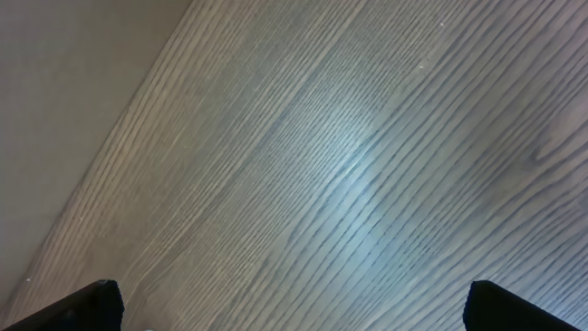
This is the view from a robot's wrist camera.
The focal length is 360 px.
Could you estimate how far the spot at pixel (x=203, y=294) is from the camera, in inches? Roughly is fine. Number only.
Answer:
16
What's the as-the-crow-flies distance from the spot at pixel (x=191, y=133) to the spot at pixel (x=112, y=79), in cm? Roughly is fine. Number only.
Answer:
11
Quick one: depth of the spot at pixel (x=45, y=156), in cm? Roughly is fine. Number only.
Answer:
40
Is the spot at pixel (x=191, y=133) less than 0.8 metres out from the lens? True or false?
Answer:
true
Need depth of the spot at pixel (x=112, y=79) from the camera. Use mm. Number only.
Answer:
404
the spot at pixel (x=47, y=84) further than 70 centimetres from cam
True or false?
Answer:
false
